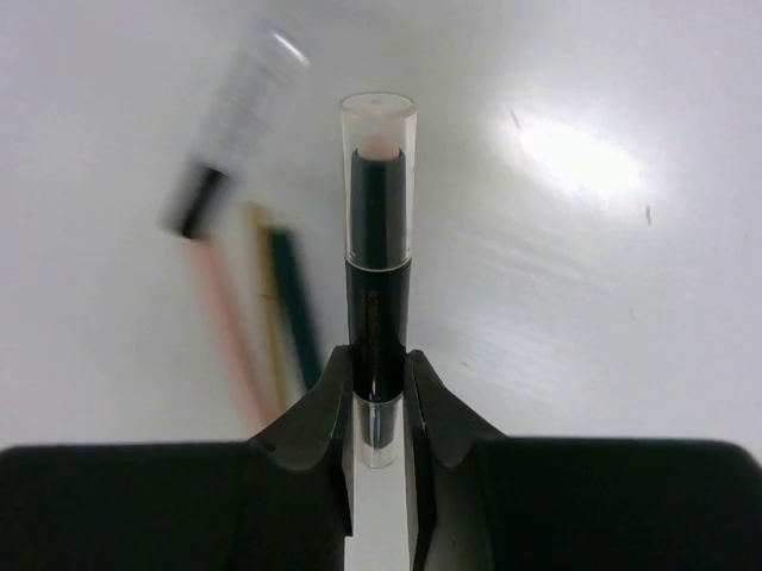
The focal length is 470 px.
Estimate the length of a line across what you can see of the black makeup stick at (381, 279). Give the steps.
Real size ≈ 1.6 cm
Opposite edges: (347, 281), (409, 279)
Size in pixels = sqrt((409 - 347)^2 + (281 - 279)^2) = 62 px
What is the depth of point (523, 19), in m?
0.170
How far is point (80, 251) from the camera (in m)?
0.229
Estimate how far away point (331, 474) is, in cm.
6.5
